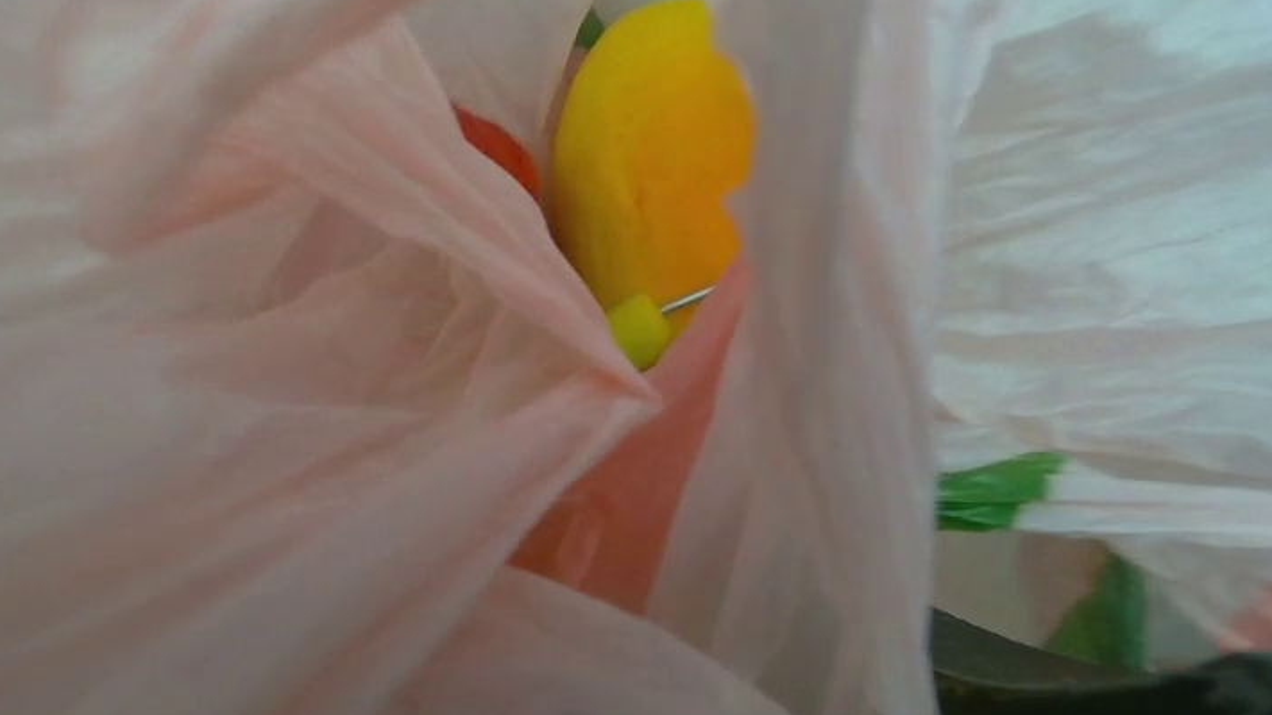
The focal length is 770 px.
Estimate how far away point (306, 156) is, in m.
0.195
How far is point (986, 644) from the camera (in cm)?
7.8
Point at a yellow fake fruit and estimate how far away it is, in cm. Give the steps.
Position in the image: (650, 154)
Endpoints: (553, 153), (750, 160)
Apparent span = sqrt((750 - 553)**2 + (160 - 153)**2) = 197 px
Real span ~ 5.5 cm
Depth = focal length * real span / apparent span = 770 * 5.5 / 197 = 21.5 cm
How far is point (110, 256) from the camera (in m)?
0.185
